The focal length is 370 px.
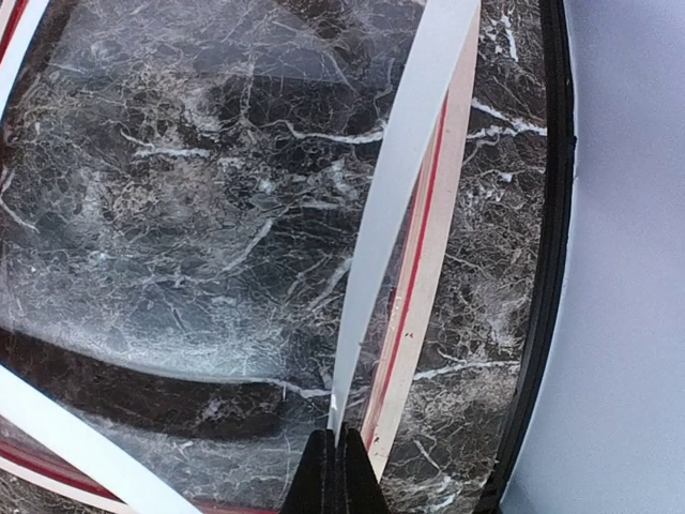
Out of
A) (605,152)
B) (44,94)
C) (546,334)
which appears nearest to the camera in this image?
(44,94)

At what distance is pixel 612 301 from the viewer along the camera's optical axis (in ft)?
0.79

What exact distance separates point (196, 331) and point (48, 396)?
0.462 ft

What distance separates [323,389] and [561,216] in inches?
9.01

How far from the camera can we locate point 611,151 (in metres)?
0.24

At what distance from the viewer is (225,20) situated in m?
0.19

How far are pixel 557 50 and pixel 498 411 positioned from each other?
1.005 feet

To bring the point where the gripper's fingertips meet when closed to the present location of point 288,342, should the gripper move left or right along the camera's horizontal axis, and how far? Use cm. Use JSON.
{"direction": "left", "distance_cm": 2.8}

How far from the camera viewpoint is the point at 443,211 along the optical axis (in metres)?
0.20

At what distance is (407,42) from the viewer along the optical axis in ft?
0.68

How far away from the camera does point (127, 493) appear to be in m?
0.21

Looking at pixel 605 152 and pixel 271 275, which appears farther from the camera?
pixel 605 152

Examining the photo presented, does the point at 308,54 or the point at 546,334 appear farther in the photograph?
the point at 546,334

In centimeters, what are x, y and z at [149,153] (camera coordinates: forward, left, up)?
(19.5, 11.0, 6.2)

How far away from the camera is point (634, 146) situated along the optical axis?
216 millimetres

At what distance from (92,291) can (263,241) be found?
11.9cm

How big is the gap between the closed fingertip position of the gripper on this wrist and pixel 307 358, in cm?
13.3

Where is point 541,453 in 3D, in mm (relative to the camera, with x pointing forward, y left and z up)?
(294, -211, -198)

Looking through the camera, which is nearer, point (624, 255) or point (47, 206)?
point (47, 206)

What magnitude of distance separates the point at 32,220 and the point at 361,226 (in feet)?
0.72

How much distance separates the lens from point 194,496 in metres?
0.23

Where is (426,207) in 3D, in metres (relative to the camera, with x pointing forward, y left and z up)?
(0.208, -0.055, 0.029)

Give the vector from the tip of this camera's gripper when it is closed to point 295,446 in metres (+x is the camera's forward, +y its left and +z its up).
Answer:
(0.140, 0.026, -0.080)

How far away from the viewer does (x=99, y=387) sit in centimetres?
20.9

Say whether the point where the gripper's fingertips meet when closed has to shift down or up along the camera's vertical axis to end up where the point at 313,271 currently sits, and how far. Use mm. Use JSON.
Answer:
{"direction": "up", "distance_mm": 44}

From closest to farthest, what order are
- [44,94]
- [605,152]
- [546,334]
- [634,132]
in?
[44,94] < [634,132] < [605,152] < [546,334]

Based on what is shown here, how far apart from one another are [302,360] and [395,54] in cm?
20.4
